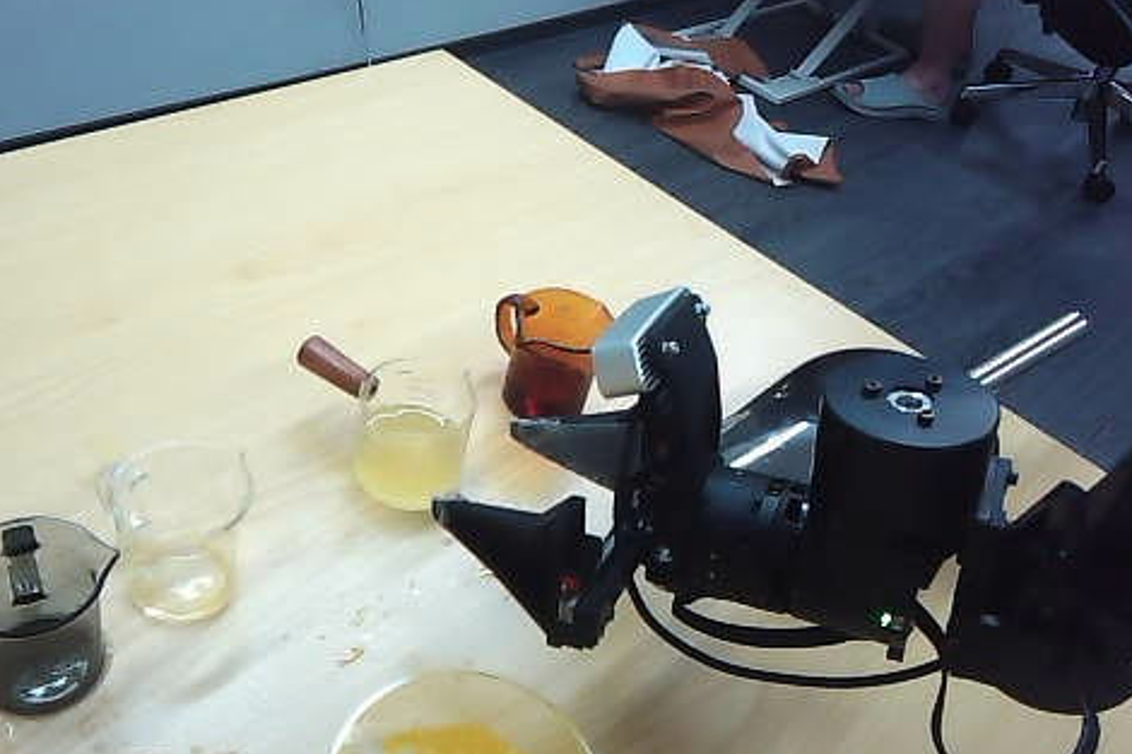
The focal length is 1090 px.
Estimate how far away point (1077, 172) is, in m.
2.979
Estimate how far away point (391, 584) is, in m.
0.533
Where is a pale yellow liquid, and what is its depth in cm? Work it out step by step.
Pixel: (408, 458)
Edge pixels: (359, 444), (461, 471)
Span in the image = √((461 − 359)² + (471 − 444)²) = 106 px
True span ≈ 5.6 cm
Depth = focal length × true span / span in the image = 1090 × 5.6 / 106 = 57.6 cm
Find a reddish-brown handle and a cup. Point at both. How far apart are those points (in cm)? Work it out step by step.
Reddish-brown handle: pixel (319, 357), depth ≈ 58.4 cm
Cup: pixel (179, 497), depth ≈ 55.1 cm
Difference across the image ≈ 9.7 cm
Depth difference = 58.4 − 55.1 = 3.3 cm
Distance = √(difference across the image² + depth difference²) = √(9.7² + 3.3²) = 10.2 cm
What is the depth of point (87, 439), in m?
0.571
